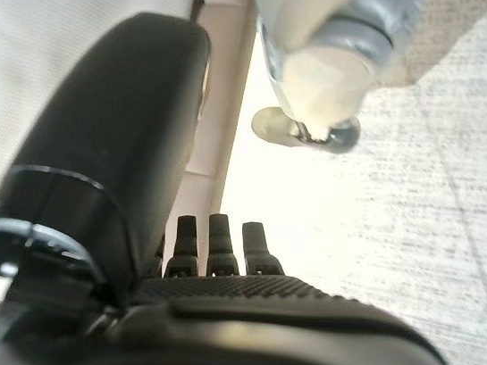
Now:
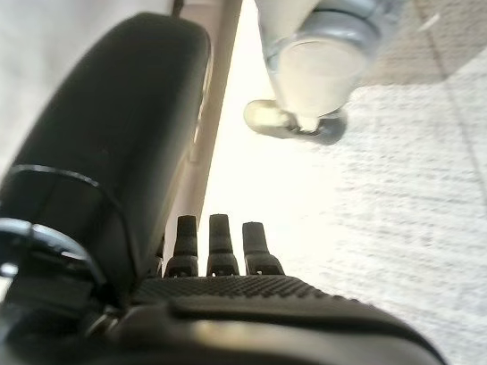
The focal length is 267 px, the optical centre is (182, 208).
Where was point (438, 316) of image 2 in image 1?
[463, 330]
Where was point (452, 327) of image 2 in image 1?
[476, 340]
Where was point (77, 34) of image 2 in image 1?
[86, 34]
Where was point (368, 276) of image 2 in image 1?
[390, 289]
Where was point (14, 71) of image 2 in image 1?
[14, 76]
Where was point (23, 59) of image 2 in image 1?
[25, 62]
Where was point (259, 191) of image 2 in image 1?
[272, 200]
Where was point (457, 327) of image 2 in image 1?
[481, 341]
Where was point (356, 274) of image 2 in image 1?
[377, 287]
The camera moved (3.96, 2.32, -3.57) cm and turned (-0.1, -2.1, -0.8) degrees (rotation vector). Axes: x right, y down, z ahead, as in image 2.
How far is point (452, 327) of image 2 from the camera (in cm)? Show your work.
Same point in image 1: (476, 340)
Lens distortion: too large to triangulate
Depth ~ 44.9 cm
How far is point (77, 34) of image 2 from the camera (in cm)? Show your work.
Same point in image 1: (86, 34)
Lens distortion: small
Without the rotation = (86, 34) rotated by (0.1, 2.1, 0.8) degrees = (99, 34)
Parallax in x = 99 - 77 = 22 px
Pixels from centre = 99 - 182 = -83 px
Depth = (focal length * move right - pixels from centre * move ahead) / parallax = (267 * 3.96 - (-83) * (-3.57)) / 22 = (1057.32 - 296.31) / 22 = 761.01 / 22 = 34.6 cm
